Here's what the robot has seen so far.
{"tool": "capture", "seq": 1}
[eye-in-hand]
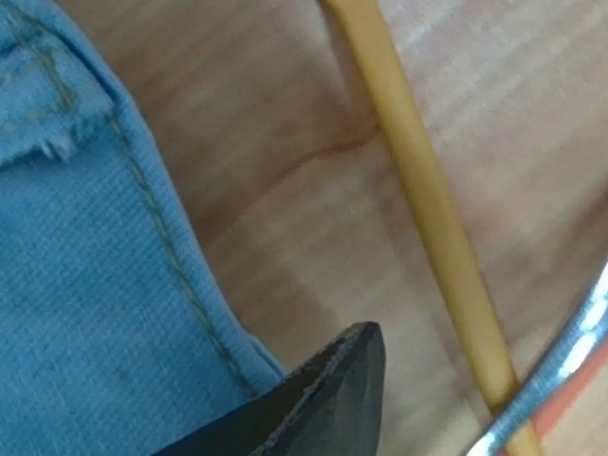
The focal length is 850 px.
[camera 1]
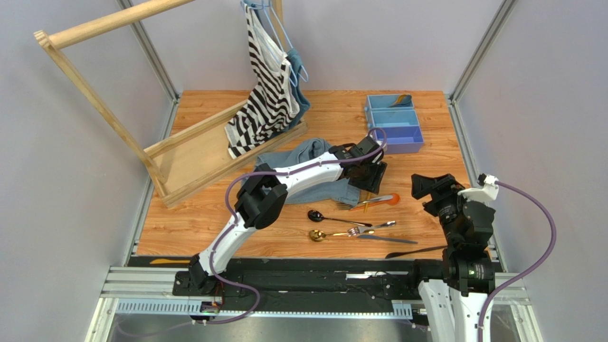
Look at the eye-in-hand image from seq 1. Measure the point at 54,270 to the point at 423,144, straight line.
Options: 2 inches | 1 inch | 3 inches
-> 3 inches
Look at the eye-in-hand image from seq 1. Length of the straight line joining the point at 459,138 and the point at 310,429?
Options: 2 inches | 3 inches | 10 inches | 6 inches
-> 3 inches
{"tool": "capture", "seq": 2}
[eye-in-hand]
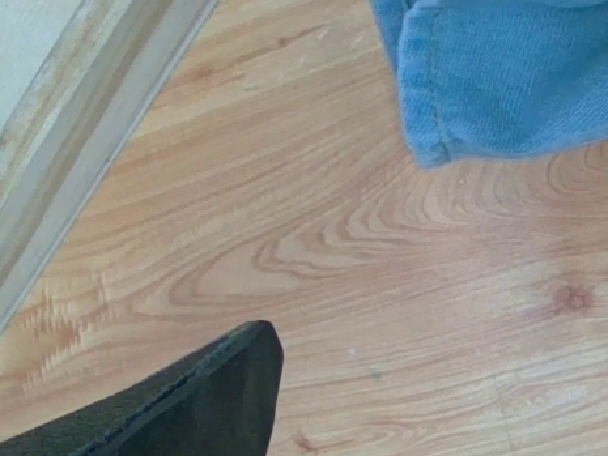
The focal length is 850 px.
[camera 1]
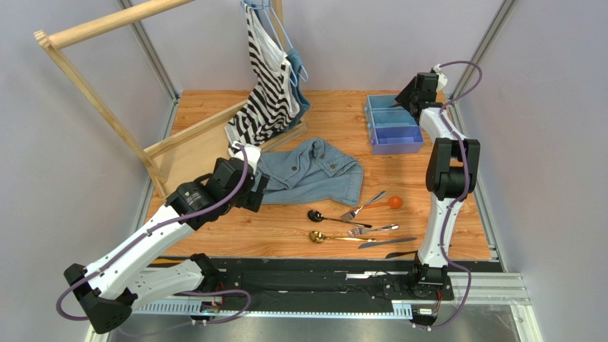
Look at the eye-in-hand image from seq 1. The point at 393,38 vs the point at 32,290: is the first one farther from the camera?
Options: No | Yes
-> Yes
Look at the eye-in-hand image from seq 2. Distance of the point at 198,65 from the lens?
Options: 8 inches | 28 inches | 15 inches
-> 15 inches
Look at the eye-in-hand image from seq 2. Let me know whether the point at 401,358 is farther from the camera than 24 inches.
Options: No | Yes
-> No
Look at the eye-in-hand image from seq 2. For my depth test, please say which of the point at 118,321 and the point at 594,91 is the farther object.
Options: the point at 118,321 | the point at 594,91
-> the point at 118,321
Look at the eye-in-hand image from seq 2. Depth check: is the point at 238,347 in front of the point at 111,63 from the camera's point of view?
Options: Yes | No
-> Yes
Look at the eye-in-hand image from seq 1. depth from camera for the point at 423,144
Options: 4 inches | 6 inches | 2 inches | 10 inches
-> 6 inches
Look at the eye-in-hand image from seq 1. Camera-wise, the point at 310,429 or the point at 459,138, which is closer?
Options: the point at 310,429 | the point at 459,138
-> the point at 310,429
